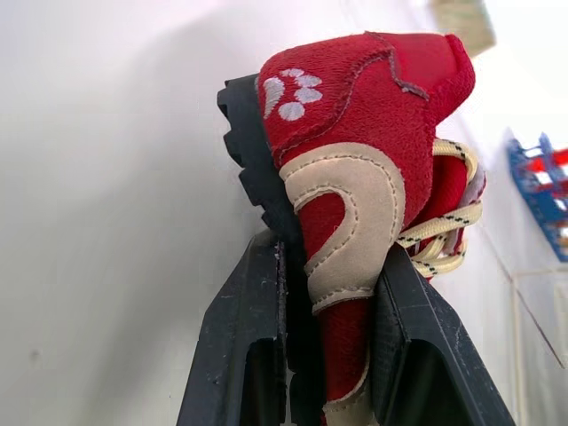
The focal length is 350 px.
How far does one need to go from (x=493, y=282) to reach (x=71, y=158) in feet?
1.080

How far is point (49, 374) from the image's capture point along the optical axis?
70mm

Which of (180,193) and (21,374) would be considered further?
(180,193)

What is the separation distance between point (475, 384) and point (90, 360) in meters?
0.076

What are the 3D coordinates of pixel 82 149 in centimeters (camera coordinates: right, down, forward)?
(-5.1, -1.5, 8.7)

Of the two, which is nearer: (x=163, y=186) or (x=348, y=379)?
(x=348, y=379)

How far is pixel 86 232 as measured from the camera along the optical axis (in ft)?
0.271

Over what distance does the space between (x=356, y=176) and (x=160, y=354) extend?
64 millimetres

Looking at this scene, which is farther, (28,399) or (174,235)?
(174,235)

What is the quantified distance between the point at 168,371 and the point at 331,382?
0.136 ft

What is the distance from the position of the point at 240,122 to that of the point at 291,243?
0.109 ft

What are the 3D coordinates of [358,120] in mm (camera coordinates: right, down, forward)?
(16, -19, 75)

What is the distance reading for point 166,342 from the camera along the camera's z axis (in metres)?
0.088

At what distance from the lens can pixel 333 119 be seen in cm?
7.5

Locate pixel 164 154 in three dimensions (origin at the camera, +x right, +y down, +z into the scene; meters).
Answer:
(-0.035, -0.016, 0.102)

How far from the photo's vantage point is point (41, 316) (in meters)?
0.072

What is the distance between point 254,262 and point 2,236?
52 mm

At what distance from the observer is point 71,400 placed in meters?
0.072

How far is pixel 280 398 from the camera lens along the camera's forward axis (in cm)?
6.4

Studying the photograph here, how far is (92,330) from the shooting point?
7.8 centimetres

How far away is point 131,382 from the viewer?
0.080m
